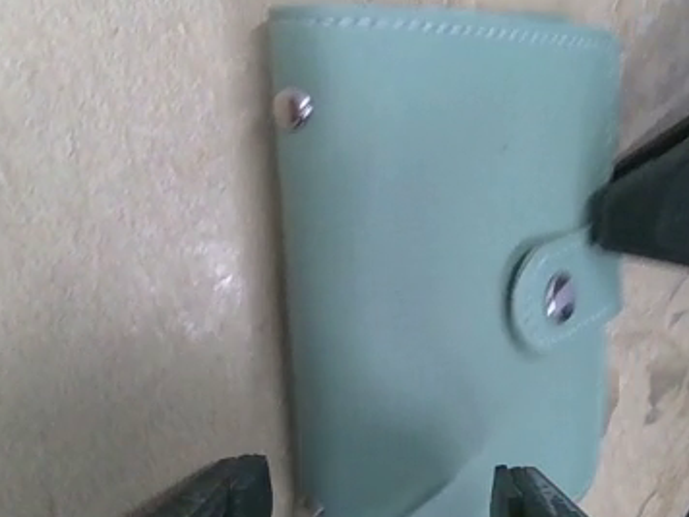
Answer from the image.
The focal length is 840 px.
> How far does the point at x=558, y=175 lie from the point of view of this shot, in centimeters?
Approximately 16.4 centimeters.
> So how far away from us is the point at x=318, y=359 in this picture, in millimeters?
Approximately 146 millimeters.
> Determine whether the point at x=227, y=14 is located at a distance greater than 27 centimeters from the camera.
No.
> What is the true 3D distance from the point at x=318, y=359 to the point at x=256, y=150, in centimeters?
Approximately 3.7 centimeters.
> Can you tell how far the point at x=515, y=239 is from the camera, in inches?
Approximately 6.3 inches.
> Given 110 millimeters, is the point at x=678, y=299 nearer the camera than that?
No.
